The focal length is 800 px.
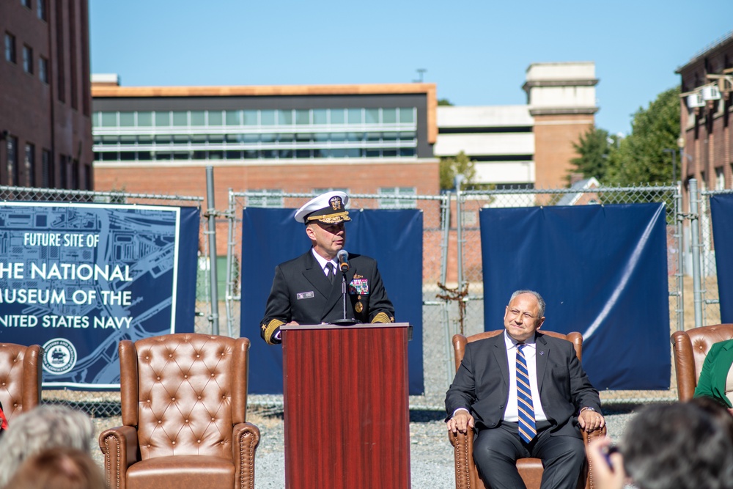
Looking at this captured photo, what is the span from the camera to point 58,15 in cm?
3150

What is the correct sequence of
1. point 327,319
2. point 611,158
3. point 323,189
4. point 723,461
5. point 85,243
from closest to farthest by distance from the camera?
point 723,461, point 327,319, point 85,243, point 323,189, point 611,158

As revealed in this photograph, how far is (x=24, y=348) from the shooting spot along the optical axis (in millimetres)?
5527

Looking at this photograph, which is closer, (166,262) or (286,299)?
(286,299)

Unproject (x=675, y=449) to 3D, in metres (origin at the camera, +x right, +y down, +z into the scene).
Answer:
(0.79, 0.52, 2.04)

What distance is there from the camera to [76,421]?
2.37 meters

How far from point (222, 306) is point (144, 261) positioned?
11815 mm

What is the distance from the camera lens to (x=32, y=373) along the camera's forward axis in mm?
5402

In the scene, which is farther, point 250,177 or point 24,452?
point 250,177

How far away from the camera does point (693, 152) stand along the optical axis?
38.2 m

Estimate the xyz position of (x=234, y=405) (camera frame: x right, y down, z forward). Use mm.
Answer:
(-893, 1095, 5438)

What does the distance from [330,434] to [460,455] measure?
1141 millimetres

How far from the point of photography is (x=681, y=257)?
8.00m

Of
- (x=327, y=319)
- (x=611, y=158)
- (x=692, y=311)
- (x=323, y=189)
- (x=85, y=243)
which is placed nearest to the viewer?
(x=327, y=319)

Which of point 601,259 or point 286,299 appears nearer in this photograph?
point 286,299

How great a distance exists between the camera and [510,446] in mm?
4910

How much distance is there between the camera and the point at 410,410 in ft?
28.8

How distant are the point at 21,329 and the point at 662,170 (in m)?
51.1

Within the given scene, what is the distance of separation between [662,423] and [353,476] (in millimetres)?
2358

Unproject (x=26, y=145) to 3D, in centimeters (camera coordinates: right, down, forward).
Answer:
(-1149, -334, 2703)

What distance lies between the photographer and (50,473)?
1.92 metres

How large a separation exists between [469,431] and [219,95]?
47304mm

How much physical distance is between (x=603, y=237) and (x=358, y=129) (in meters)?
42.4
